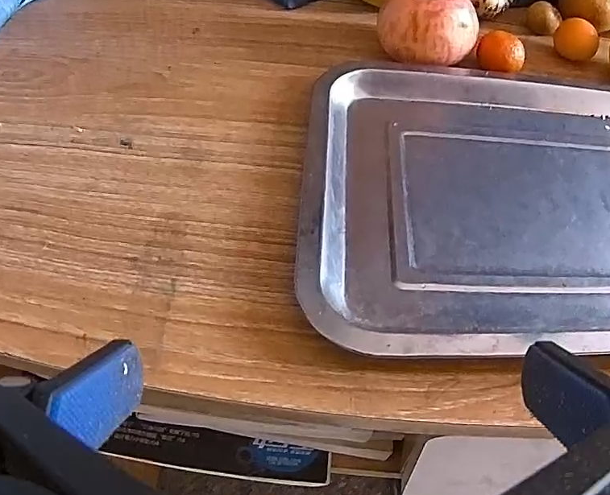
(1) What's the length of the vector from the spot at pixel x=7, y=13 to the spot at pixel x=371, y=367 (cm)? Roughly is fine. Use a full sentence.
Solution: The Euclidean distance from the spot at pixel x=7, y=13 to the spot at pixel x=371, y=367 measures 40 cm.
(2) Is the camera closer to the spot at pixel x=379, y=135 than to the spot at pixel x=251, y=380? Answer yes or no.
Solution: no
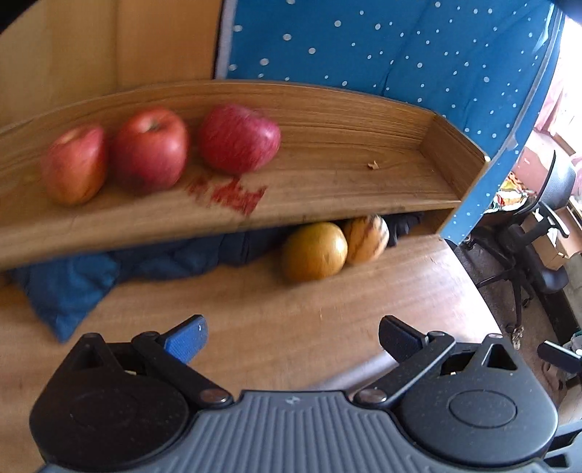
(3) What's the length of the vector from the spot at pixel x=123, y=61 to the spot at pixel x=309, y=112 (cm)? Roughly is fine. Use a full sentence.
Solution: The Euclidean distance from the spot at pixel x=123, y=61 to the spot at pixel x=309, y=112 measures 20 cm.
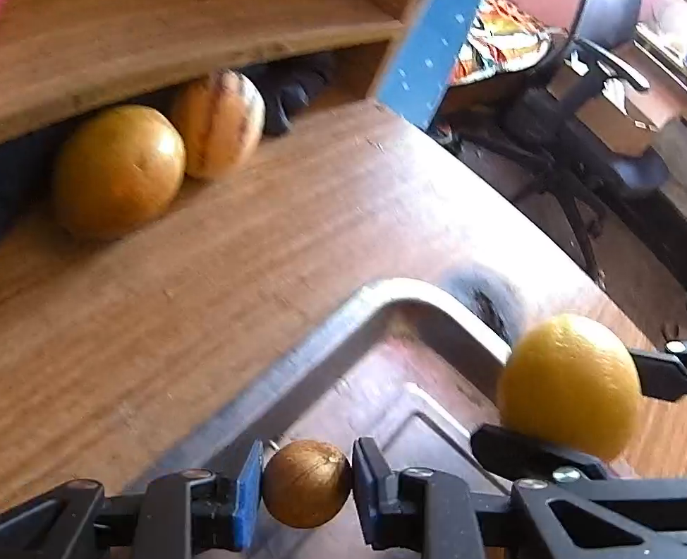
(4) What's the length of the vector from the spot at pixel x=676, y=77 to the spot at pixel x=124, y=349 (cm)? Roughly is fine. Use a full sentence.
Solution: The Euclidean distance from the spot at pixel x=676, y=77 to the spot at pixel x=124, y=349 measures 184 cm.
